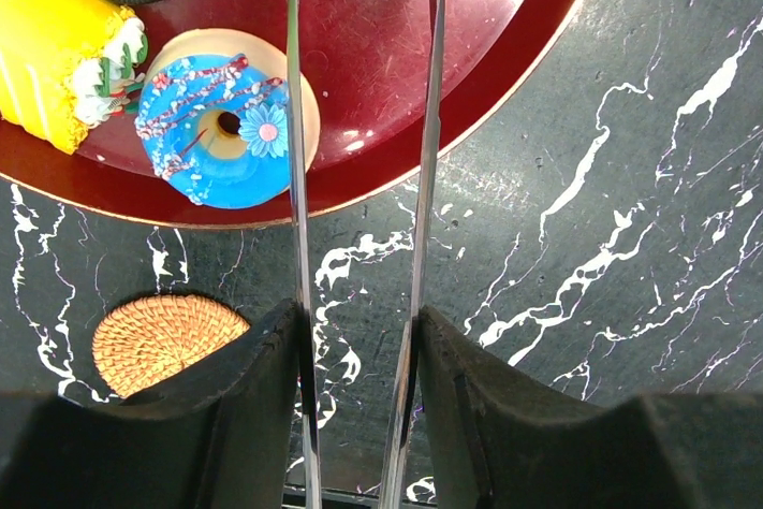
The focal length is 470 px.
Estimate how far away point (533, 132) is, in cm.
21.2
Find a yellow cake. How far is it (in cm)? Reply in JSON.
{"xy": [56, 42], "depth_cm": 14.4}
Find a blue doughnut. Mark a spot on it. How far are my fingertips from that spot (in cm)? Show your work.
Where the fingertips would meet: at (357, 311), depth ~ 14.9 cm
Blue doughnut: at (204, 84), depth ~ 15.9 cm
Forward = object depth - fingertip depth = 15.9 - 14.9 = 1.0 cm
Right of the fingertips ~ -5.3 cm
Down from the fingertips ~ -7.7 cm
Total distance = sqrt(forward**2 + right**2 + down**2) = sqrt(1.0**2 + (-5.3)**2 + (-7.7)**2) = 9.4 cm
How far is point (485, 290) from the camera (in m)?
0.26
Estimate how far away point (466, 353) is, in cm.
9.8
